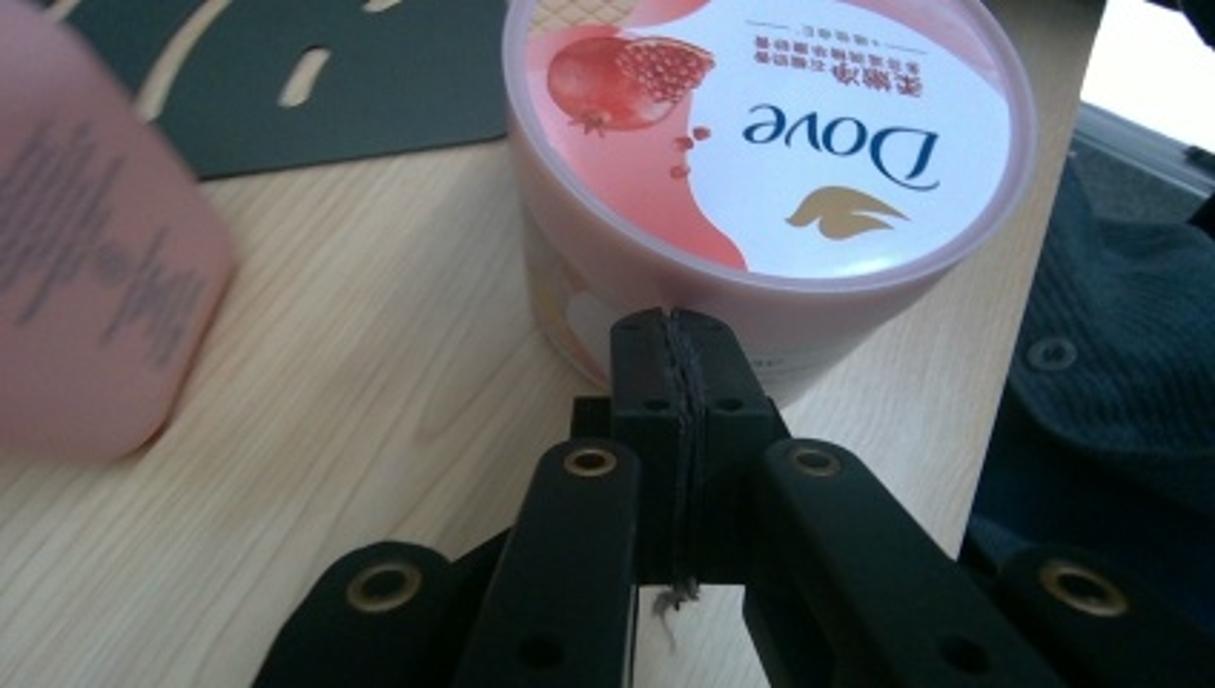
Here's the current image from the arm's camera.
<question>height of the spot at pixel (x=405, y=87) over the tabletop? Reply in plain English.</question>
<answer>Relative to the tabletop, the height of the spot at pixel (x=405, y=87) is 0.0 inches.</answer>
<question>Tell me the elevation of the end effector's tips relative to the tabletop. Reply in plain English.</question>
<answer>To bring its tips level with the tabletop, the hand must descend 1.7 inches.</answer>
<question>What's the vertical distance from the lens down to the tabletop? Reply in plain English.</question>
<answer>The lens's height over the tabletop is 5.8 inches.</answer>
